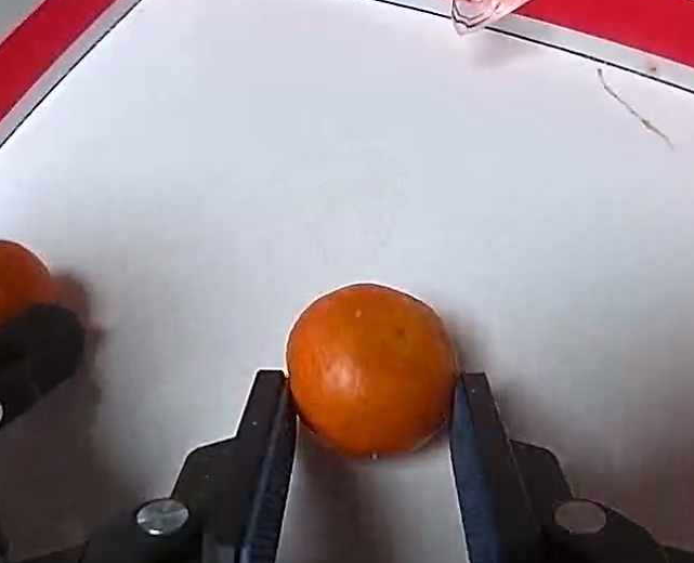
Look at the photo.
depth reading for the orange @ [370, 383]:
11.3 centimetres.
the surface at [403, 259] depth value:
15.4 centimetres.
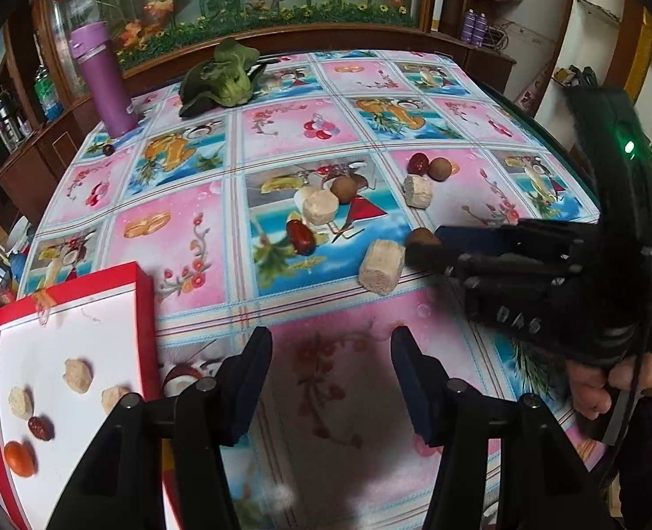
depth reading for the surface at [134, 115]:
31.9 centimetres.
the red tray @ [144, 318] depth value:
14.3 centimetres.
